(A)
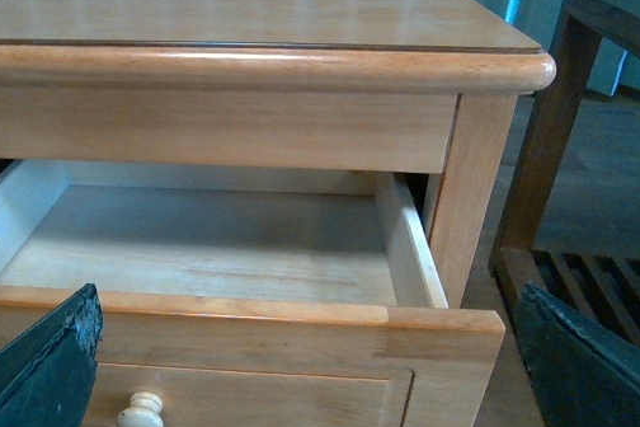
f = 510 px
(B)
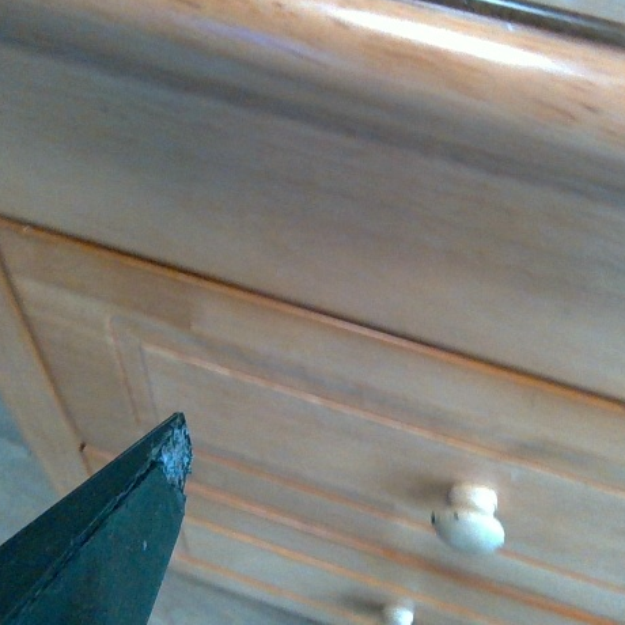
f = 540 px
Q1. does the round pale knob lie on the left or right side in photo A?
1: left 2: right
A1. 1

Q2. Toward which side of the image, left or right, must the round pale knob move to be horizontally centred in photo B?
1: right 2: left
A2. 2

